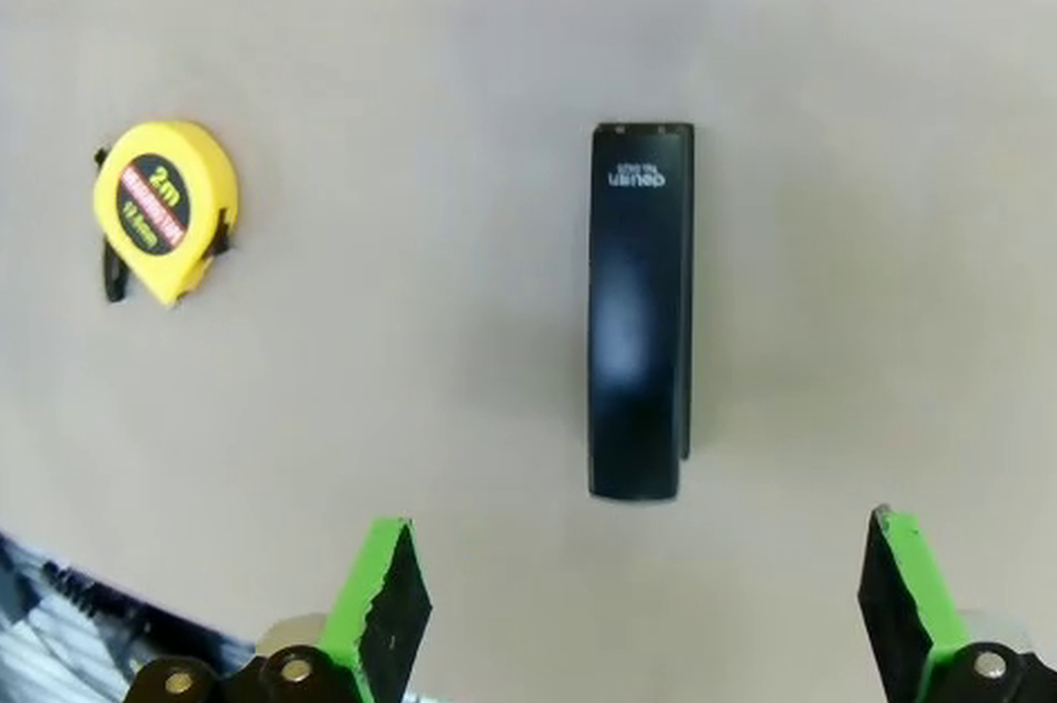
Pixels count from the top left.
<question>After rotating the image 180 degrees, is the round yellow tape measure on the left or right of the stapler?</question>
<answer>Right</answer>
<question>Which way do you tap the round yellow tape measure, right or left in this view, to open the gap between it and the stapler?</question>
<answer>Left</answer>
